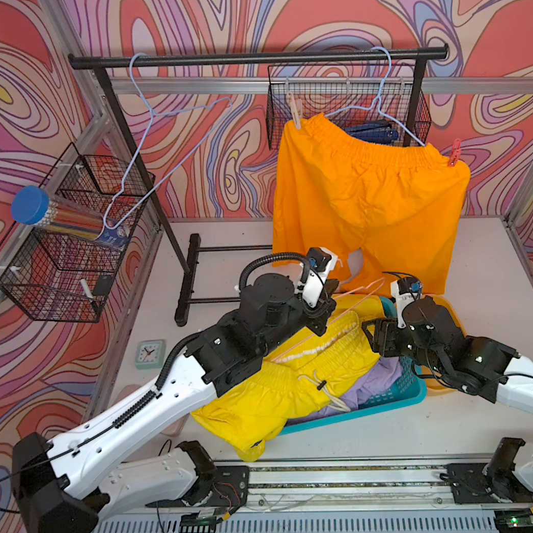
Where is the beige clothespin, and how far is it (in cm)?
(297, 108), 76.3 cm
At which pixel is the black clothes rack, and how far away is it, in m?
(190, 301), 1.022 m
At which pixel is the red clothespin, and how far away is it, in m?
(457, 150), 0.648 m
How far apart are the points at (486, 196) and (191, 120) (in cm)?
92.6
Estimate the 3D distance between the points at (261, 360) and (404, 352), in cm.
27.2
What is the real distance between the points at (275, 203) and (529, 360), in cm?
64.9
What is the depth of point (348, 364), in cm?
80.1
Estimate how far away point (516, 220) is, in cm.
124.3
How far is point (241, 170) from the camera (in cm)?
112.2
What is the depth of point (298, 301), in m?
0.598
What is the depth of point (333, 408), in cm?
77.2
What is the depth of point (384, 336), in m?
0.668
